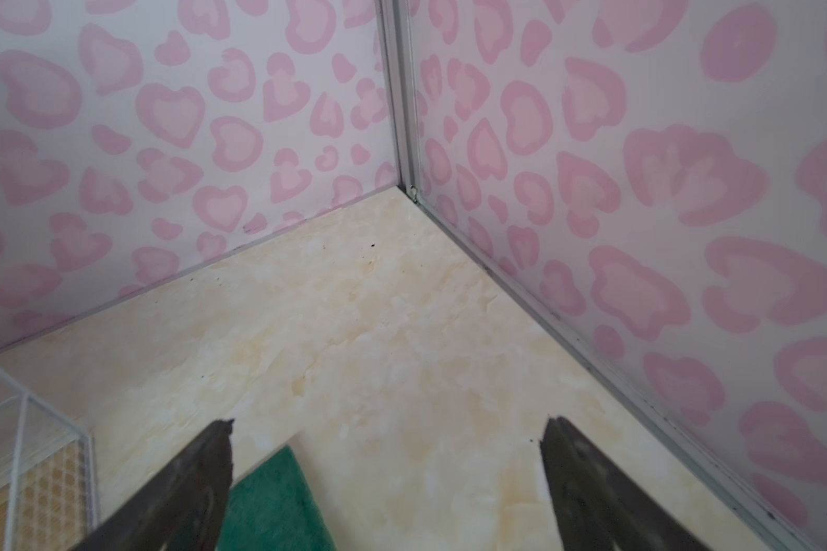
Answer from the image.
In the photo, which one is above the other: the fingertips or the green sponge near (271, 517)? The fingertips
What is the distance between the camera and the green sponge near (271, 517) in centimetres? 25.5 centimeters
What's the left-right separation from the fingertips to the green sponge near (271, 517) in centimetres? 8.1 centimeters to the left
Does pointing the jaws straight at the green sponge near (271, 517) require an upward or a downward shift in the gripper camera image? Down
